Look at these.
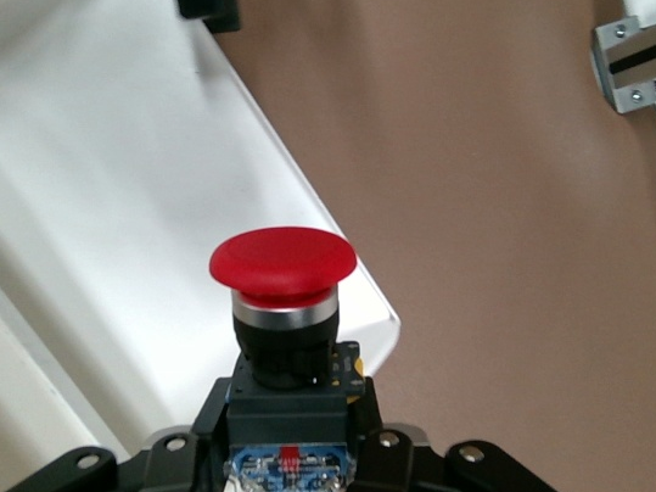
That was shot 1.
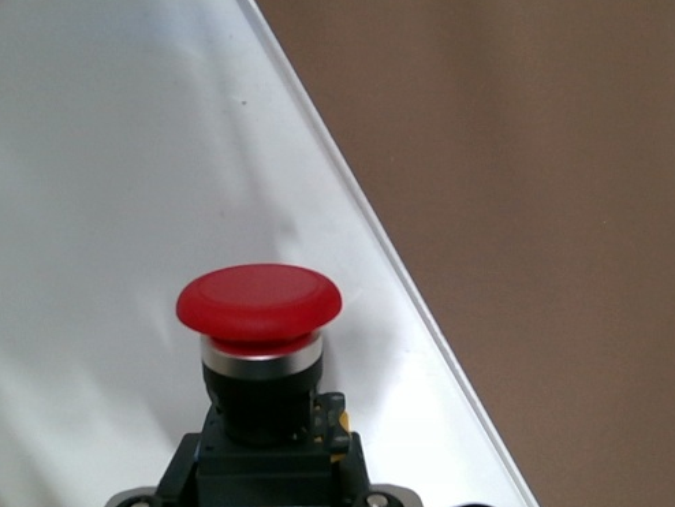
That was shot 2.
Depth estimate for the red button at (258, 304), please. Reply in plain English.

I'd say 12.3 cm.

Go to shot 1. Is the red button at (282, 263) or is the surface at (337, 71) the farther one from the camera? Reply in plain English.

The surface at (337, 71) is deeper.

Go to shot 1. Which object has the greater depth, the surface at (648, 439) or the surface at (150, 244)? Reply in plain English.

Farther: the surface at (648, 439)

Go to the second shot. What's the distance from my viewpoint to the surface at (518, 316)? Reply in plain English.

Somewhere near 33.5 cm.

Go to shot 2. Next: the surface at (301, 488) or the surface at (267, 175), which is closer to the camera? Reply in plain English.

The surface at (301, 488) is closest.

